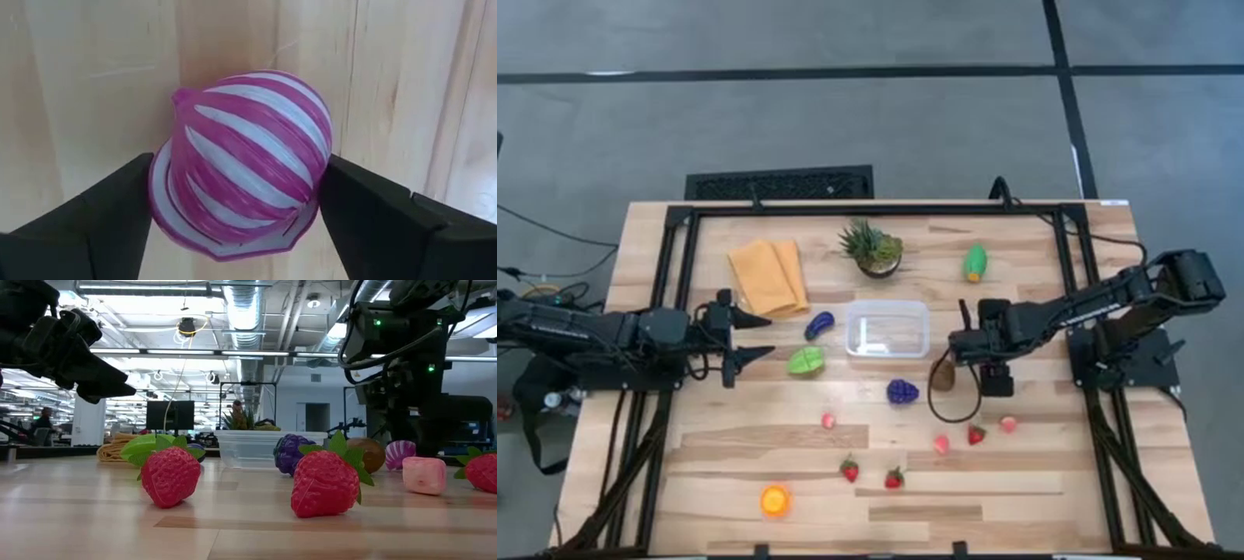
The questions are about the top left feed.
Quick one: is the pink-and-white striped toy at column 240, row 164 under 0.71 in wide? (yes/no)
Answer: no
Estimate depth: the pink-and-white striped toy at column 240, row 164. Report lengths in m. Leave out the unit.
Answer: 0.079
